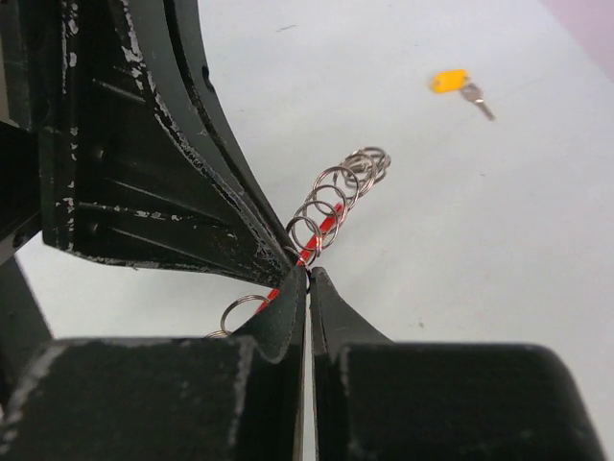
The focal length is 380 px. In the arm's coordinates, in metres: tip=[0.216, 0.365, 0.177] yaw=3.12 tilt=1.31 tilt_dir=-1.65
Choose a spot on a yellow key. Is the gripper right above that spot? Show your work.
Yellow key: at (451, 81)
Going straight down, the gripper lands at: (271, 336)
Offset right in the picture ≈ 0.190 m
Offset up in the picture ≈ 0.280 m
Picture right, in the arm's axes = (cos(yaw), sin(yaw)) = (cos(3.12), sin(3.12)) = (-1.000, 0.022)
Picture up, in the arm's axes = (-sin(yaw), cos(yaw)) = (-0.022, -1.000)
Move = offset right × picture right + offset up × picture up = 0.190 × (-1.000, 0.022) + 0.280 × (-0.022, -1.000) = (-0.196, -0.276) m
New position = tip + move = (0.216, 0.365) + (-0.196, -0.276) = (0.020, 0.089) m
Distance to move = √((-0.196)² + (-0.276)²) = 0.339 m
Lined up (within 0.02 m)? 0.339 ≥ 0.02, so no
